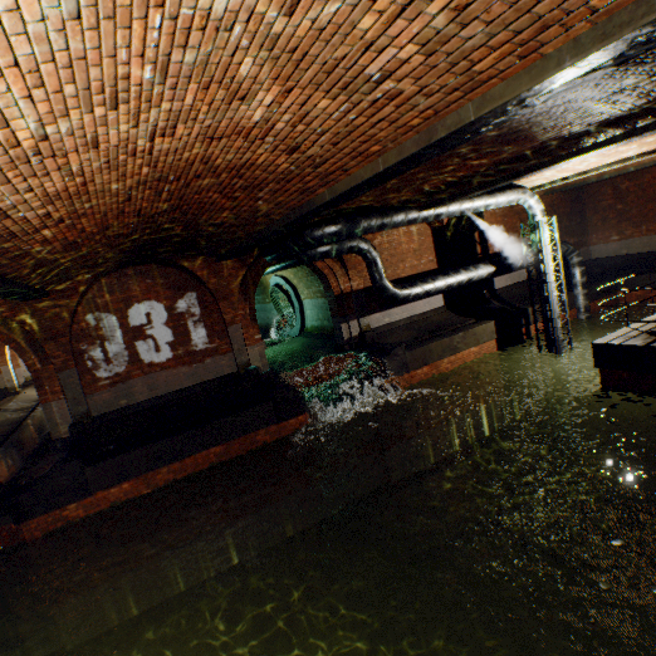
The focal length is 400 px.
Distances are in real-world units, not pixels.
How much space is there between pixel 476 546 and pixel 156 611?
8971 millimetres

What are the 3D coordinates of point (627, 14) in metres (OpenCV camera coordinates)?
(1.66, -1.75, 2.39)

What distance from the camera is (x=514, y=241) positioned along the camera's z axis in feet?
64.5

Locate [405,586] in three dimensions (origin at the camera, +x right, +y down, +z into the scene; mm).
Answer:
(2012, 6852, 10701)

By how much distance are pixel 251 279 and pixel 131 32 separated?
11.7 metres

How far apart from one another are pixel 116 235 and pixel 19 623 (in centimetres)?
976

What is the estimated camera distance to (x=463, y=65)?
287 centimetres

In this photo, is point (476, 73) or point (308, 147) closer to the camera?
point (476, 73)

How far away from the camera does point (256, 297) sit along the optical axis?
25428 mm

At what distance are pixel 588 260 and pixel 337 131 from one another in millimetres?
22892

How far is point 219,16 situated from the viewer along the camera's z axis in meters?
2.07

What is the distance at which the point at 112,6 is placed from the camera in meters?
1.79

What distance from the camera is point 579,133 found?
6.87m

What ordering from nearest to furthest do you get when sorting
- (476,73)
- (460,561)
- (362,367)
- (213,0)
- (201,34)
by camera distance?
(213,0) < (201,34) < (476,73) < (460,561) < (362,367)

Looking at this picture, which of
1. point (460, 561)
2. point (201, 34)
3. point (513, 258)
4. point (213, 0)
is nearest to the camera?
point (213, 0)

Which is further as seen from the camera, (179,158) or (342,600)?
(342,600)

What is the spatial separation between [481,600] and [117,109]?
12236 mm

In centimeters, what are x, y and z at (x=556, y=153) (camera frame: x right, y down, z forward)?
(415, -318, 771)

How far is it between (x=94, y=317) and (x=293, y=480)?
7.69 m

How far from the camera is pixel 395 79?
299cm

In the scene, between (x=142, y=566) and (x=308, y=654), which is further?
(x=142, y=566)

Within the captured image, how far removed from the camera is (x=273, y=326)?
24349mm

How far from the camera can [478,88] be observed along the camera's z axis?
3.17 meters
